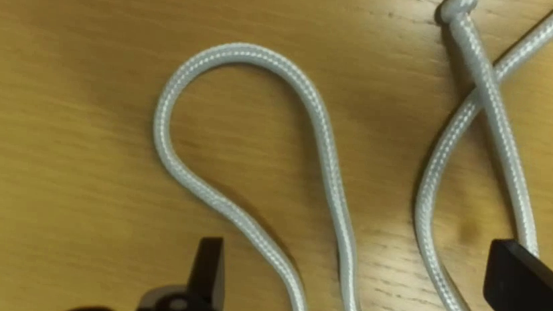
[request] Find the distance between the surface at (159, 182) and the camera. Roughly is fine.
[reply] 19 cm
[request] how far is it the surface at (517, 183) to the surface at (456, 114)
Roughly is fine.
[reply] 3 cm
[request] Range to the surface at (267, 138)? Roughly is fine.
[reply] 18 cm
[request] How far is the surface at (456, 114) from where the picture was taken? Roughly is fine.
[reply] 17 cm
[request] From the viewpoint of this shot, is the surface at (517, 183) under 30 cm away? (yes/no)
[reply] Yes
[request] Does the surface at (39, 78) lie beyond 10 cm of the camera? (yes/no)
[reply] Yes
